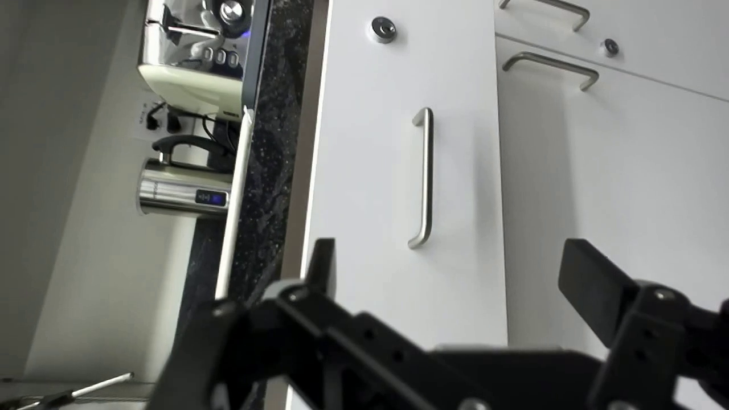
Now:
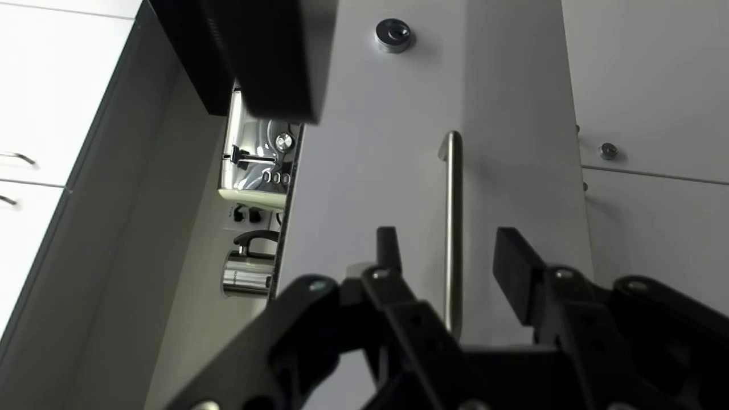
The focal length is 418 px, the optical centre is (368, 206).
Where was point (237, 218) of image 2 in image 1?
[150, 126]
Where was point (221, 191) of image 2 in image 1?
[142, 68]
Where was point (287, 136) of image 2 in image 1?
[236, 4]
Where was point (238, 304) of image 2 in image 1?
[158, 222]
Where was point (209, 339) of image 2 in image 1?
[117, 264]
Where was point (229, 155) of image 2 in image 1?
[156, 20]
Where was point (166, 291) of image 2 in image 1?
[55, 207]
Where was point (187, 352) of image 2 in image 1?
[87, 279]
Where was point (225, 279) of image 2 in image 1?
[142, 191]
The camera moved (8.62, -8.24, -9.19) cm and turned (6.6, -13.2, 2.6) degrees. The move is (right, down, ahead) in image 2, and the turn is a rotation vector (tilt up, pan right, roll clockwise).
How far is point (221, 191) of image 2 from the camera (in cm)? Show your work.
Match in image 1: (142, 68)
Lens distortion: small
With the camera's turn undone = (142, 68) rotated by (-6.6, 13.2, -2.6) degrees = (255, 137)
Shift in y = 137 − 191 = -54 px
Pixels from centre = 137 − 206 = -69 px
Depth = (focal length × move down − pixels from centre × move ahead) ÷ shift = (418 × (-8.24) − (-69) × (-9.19)) ÷ (-54) = (-3444.32 − 634.11) ÷ (-54) = -4078.43 ÷ (-54) = 75.5 cm
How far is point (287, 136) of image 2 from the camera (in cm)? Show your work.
Match in image 1: (236, 4)
Lens distortion: small
With the camera's turn undone = (236, 4) rotated by (-6.6, 13.2, -2.6) degrees = (333, 72)
Shift in y = 72 − 136 = -64 px
Pixels from centre = 72 − 206 = -134 px
Depth = (focal length × move down − pixels from centre × move ahead) ÷ shift = (418 × (-8.24) − (-134) × (-9.19)) ÷ (-64) = (-3444.32 − 1231.46) ÷ (-64) = -4675.78 ÷ (-64) = 73.1 cm
